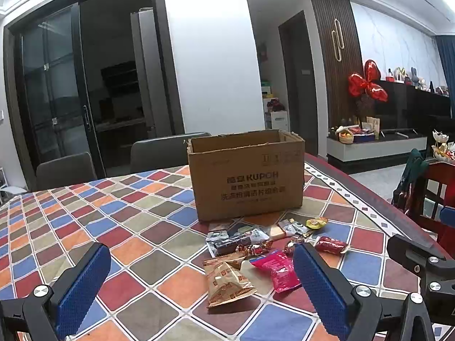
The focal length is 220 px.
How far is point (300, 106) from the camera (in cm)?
308.3
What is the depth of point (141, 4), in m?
2.546
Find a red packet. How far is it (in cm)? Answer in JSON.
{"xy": [330, 244], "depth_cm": 30.5}
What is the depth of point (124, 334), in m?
0.227
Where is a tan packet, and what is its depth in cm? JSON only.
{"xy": [226, 283], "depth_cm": 26.7}
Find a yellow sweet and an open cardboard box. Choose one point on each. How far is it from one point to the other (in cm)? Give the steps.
Yellow sweet: at (316, 223), depth ~ 36.7 cm
Open cardboard box: at (246, 175), depth ~ 41.9 cm
Offset in the image plane ~ 15.6 cm
Depth offset = 41.9 - 36.7 = 5.2 cm
Distance = sqrt(offset in the image plane**2 + depth offset**2) = sqrt(15.6**2 + 5.2**2) = 16.4 cm
